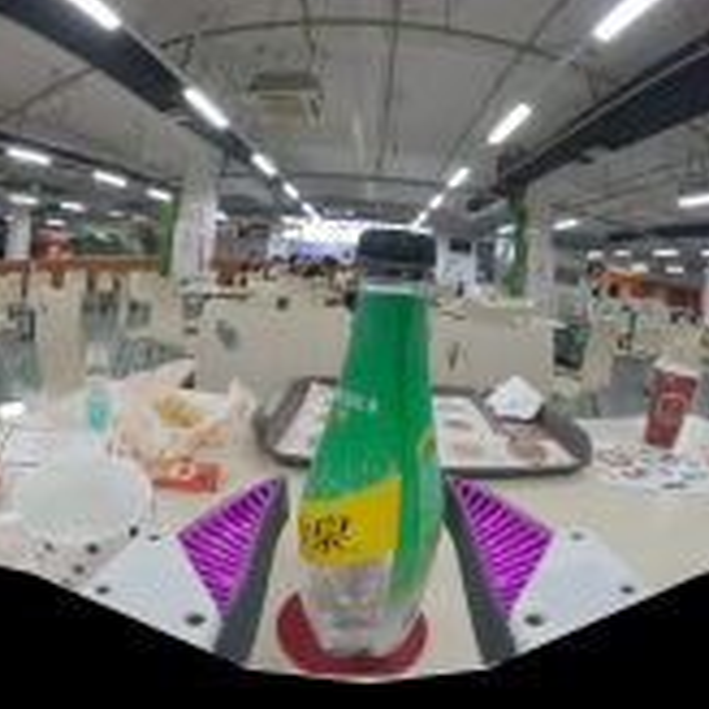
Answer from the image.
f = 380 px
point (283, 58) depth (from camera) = 3.23 m
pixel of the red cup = (667, 408)
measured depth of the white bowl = 0.18 m
